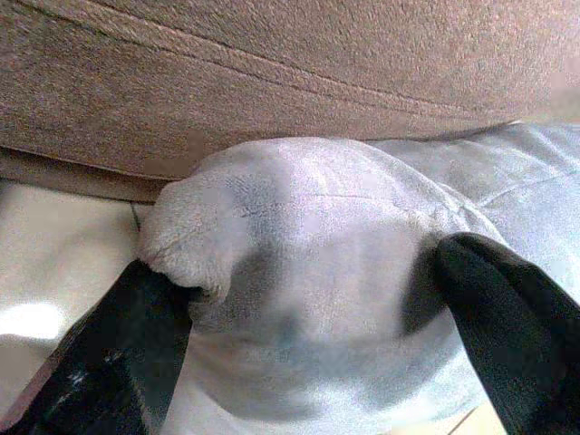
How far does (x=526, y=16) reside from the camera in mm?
126

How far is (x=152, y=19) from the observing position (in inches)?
3.73

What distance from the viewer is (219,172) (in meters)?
0.09

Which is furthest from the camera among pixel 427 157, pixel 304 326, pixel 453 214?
pixel 427 157

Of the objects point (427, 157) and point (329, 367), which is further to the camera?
point (427, 157)

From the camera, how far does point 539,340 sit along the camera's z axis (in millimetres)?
67

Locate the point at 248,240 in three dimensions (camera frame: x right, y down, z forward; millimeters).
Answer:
(-9, 5, 78)

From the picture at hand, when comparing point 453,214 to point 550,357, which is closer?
point 550,357

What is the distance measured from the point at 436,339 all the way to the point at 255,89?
95 mm

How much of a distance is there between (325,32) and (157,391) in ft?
0.33

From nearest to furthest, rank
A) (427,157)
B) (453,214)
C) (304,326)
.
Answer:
1. (304,326)
2. (453,214)
3. (427,157)

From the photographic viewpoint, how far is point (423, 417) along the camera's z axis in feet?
0.40

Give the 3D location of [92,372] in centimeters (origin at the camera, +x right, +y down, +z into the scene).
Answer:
(-3.2, 2.4, 5.8)

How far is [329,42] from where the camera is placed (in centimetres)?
10.9

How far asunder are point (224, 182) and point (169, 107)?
68 mm

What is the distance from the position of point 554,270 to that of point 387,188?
65 millimetres

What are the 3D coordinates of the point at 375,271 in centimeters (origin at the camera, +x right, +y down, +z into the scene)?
(2.1, 1.4, 9.7)

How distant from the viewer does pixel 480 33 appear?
4.92 inches

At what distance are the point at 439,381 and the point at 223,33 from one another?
0.383ft

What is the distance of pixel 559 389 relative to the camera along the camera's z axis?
0.06 m

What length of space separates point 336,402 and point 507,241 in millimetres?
74

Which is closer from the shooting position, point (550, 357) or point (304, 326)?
point (550, 357)

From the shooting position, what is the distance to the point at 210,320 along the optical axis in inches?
3.16
